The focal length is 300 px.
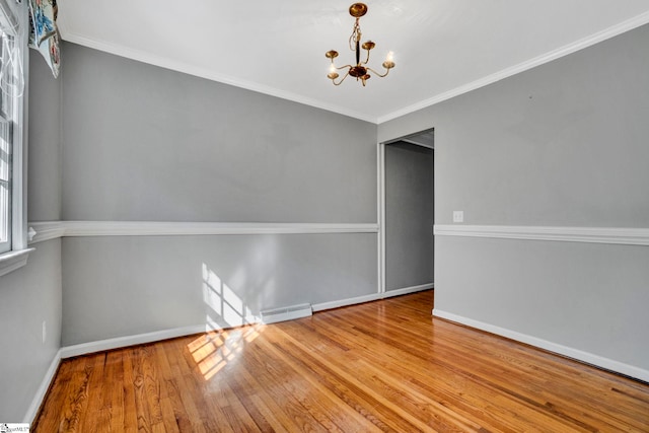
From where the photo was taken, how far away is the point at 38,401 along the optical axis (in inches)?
66.6

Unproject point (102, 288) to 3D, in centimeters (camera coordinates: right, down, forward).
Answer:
(-180, 59, 244)

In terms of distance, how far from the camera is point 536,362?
2336 millimetres

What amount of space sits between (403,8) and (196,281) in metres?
2.79

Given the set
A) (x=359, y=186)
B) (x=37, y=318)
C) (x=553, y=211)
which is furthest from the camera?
(x=359, y=186)

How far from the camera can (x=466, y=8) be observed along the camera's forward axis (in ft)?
6.68

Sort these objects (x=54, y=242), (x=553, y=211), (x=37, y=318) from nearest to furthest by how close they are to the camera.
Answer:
(x=37, y=318) → (x=54, y=242) → (x=553, y=211)

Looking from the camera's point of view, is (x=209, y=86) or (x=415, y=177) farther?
(x=415, y=177)

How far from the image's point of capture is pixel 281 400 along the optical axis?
6.03 feet

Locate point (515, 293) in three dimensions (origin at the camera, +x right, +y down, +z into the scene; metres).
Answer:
(1.77, 0.71, 2.78)

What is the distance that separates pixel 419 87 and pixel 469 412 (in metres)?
2.93

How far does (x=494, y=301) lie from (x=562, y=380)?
2.98ft

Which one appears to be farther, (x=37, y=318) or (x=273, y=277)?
(x=273, y=277)

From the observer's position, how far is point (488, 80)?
9.76 feet

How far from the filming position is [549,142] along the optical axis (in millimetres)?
2576

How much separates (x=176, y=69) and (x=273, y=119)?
1009 mm

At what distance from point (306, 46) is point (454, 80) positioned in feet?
5.23

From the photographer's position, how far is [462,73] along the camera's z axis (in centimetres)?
292

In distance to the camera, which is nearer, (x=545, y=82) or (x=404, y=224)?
(x=545, y=82)

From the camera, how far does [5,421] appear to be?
1.25 m

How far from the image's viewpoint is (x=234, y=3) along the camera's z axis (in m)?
2.01

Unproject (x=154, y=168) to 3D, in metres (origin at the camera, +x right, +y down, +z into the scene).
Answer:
(-1.50, -0.42, 2.65)

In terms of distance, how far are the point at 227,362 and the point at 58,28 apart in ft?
9.20
